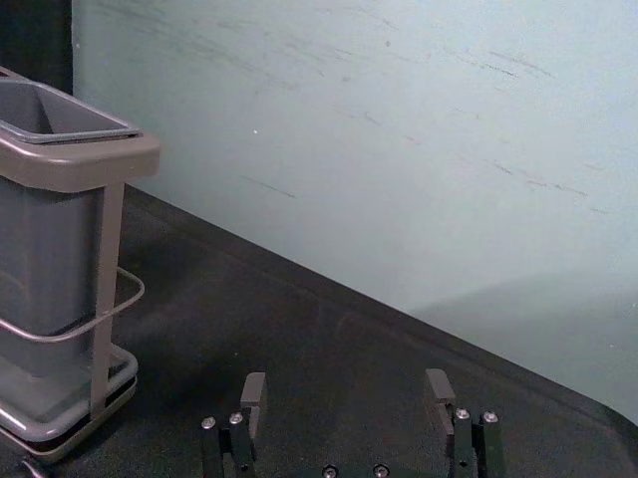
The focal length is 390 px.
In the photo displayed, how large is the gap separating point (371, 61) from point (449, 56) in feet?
0.381

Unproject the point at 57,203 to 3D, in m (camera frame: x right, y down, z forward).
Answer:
(-0.097, -0.013, 0.145)

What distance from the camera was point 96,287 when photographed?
0.173 m

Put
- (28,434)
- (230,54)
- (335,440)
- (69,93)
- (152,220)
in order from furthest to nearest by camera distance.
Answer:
(69,93), (230,54), (152,220), (335,440), (28,434)

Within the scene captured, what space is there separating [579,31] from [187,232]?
0.569 m

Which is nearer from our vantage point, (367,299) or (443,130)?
(367,299)

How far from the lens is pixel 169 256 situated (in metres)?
0.378

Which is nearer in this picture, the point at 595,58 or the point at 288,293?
the point at 288,293

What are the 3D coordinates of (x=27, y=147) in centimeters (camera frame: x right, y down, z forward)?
(-9.3, -3.0, 12.5)

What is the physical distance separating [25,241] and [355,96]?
571mm

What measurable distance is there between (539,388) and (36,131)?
434 mm

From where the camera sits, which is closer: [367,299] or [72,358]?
[72,358]

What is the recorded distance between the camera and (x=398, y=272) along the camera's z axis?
72.4 cm

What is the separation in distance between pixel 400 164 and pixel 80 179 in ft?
1.886

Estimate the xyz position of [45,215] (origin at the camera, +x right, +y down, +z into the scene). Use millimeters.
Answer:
(-101, -9, 144)

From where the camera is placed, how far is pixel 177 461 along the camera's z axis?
22.3 centimetres

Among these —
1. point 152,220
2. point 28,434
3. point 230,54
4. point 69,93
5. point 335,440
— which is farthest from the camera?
point 69,93

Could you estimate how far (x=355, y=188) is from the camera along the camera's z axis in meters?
0.692

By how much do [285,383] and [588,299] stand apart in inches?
22.84

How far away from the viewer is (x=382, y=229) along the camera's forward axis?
705 mm

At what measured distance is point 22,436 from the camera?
0.186m

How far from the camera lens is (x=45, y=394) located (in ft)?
0.678

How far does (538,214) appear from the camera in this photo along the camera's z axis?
616 millimetres
